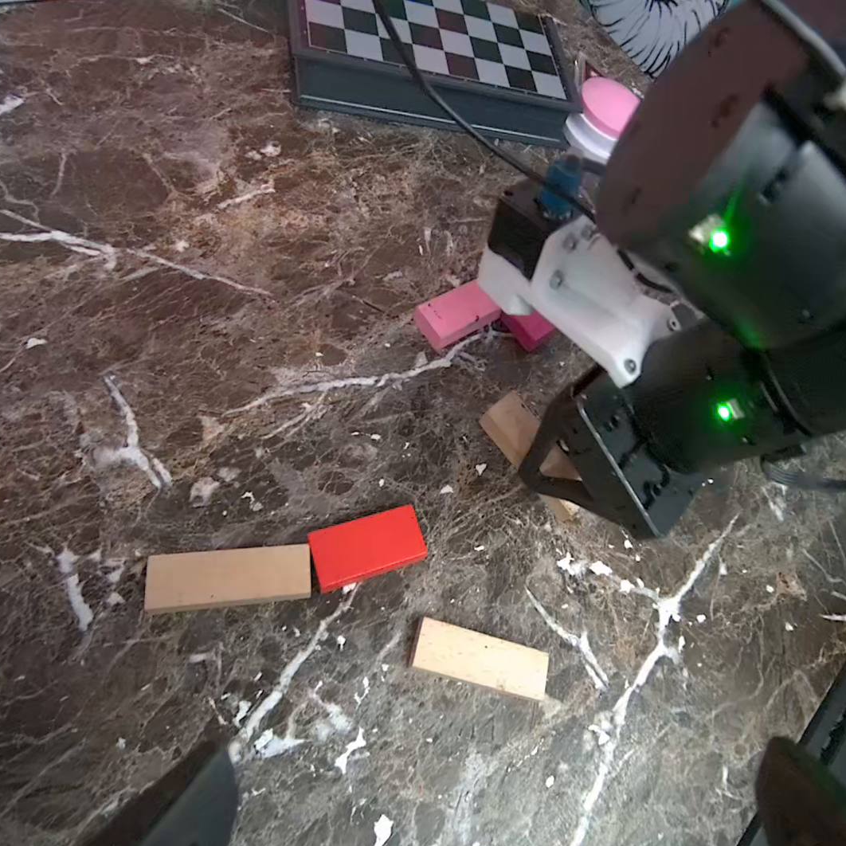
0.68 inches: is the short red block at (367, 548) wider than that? Yes
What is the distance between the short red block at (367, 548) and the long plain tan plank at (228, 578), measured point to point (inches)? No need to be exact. 3
